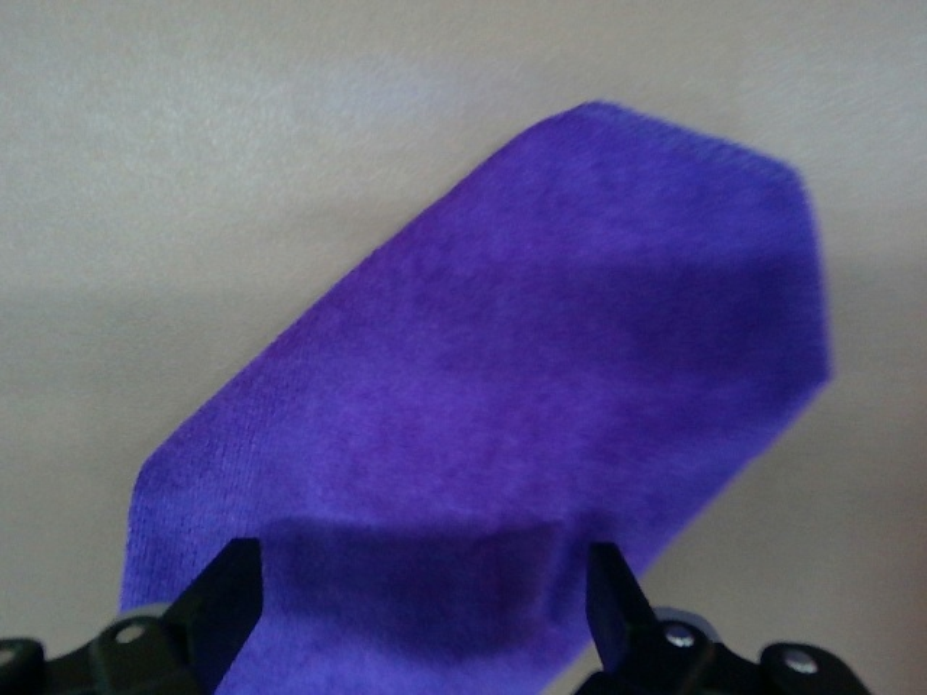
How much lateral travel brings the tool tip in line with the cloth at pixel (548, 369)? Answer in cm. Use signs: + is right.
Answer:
3.3
